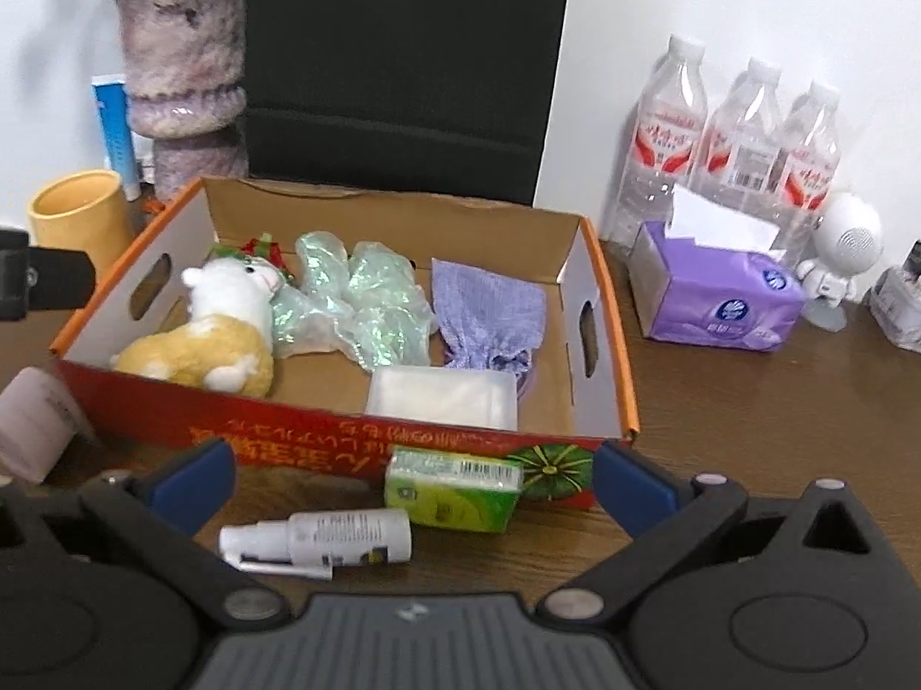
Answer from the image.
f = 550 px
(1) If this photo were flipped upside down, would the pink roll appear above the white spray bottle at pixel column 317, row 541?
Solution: no
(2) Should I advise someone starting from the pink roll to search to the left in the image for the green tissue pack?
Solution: no
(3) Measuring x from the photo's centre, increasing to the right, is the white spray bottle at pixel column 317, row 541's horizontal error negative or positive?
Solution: negative
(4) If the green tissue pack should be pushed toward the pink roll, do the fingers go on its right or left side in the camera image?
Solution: right
